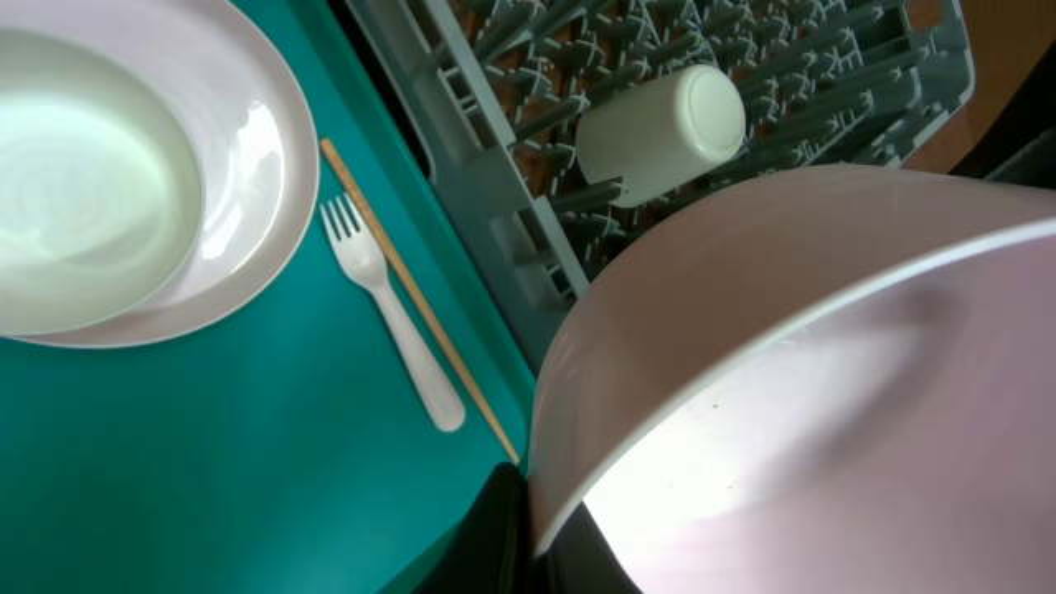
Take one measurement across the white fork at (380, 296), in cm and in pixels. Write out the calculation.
Real size ≈ 15.8 cm
Opposite edges: (331, 202), (451, 430)
Apparent size = √((451 − 331)² + (430 − 202)²) = 258 px
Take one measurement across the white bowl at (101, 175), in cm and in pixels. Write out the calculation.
Real size ≈ 12.2 cm
Opposite edges: (101, 56), (101, 320)
Apparent size = 320 − 56 = 264 px
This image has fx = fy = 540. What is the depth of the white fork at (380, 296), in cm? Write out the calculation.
Distance from the camera = focal length × real size / apparent size = 540 × 15.8 / 258 = 33.1 cm
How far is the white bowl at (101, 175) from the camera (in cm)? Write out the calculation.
Distance from the camera = focal length × real size / apparent size = 540 × 12.2 / 264 = 25.0 cm
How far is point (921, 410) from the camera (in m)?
0.122
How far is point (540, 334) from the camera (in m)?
0.334
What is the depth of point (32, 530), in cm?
25.0
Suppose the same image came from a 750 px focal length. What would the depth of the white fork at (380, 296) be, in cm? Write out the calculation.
Distance from the camera = focal length × real size / apparent size = 750 × 15.8 / 258 = 45.9 cm
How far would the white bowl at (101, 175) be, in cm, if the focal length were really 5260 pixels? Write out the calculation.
Distance from the camera = focal length × real size / apparent size = 5260 × 12.2 / 264 = 243.1 cm
